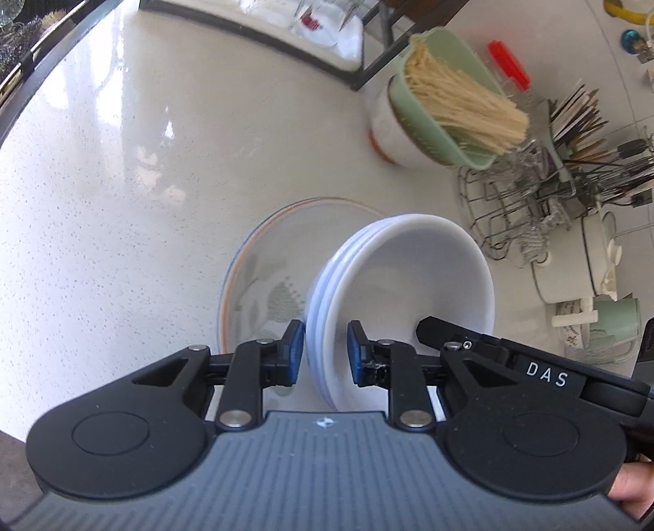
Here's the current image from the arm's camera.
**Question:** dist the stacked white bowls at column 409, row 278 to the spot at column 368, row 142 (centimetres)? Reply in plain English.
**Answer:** Approximately 20.2 centimetres.

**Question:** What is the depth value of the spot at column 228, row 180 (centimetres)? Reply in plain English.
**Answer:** 23.2 centimetres or so.

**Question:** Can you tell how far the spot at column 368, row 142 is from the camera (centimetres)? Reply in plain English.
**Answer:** 33.1 centimetres, roughly.

